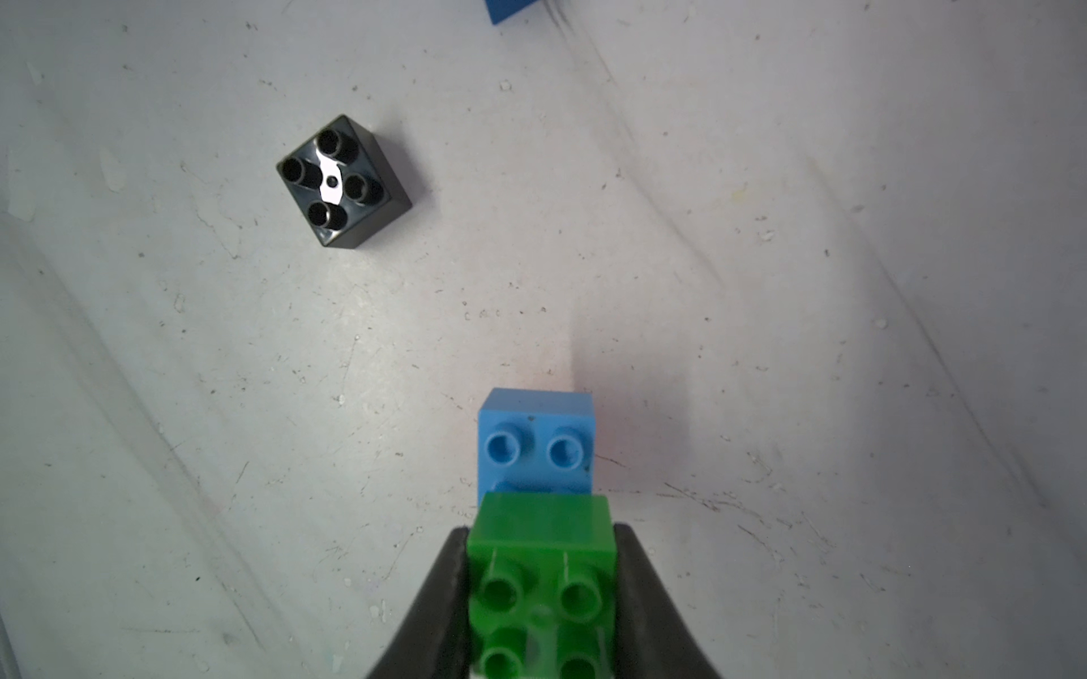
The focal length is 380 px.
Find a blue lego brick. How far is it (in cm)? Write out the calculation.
Pixel: (538, 428)
Endpoints: (478, 445), (593, 445)
Span in the image = 593 - 478 = 115 px
Physical span: about 2.9 cm
Distance = focal length * physical span / span in the image = 380 * 2.9 / 115 = 9.6 cm
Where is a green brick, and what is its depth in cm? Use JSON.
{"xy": [541, 541], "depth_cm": 7.6}
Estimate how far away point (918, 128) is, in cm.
13.6
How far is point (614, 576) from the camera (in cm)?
7.6
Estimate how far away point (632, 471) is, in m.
0.162
